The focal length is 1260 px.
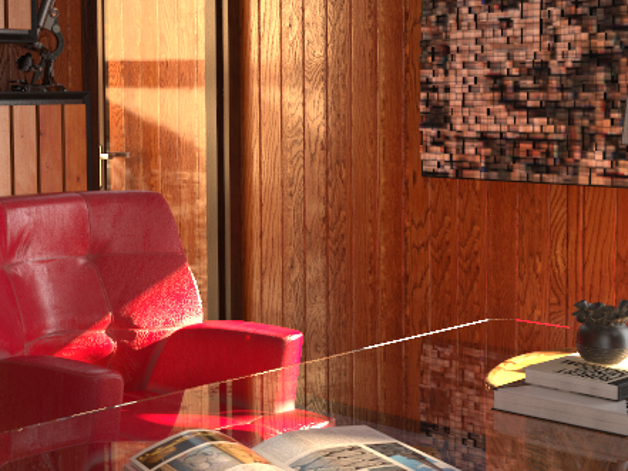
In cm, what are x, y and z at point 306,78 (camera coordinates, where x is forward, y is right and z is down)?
(465, -3, -58)

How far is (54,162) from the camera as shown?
3931mm

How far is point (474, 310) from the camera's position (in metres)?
4.22

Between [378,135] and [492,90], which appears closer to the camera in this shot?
[492,90]

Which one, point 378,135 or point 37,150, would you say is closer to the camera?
point 37,150

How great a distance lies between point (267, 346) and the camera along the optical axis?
286 centimetres

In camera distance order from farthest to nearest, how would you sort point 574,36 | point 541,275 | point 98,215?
1. point 541,275
2. point 574,36
3. point 98,215

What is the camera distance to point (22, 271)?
2998mm

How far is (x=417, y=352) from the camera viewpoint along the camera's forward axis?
2760 millimetres

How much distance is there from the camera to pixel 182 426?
7.12ft

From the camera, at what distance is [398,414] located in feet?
7.35

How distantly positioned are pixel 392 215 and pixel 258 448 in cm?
248

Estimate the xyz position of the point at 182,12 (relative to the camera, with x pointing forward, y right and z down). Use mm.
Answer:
(4973, -520, -888)

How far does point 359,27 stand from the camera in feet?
14.6

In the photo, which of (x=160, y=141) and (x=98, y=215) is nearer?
(x=98, y=215)

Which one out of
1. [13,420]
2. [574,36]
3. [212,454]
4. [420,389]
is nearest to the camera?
[212,454]

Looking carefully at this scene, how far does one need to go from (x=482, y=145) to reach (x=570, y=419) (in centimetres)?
198

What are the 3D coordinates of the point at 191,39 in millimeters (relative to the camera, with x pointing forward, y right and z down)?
(4963, -485, -778)

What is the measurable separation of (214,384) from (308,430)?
1.49 feet

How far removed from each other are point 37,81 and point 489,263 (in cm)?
163

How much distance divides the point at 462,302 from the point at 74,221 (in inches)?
63.2

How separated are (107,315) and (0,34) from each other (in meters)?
1.14

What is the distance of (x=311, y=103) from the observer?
4650 millimetres
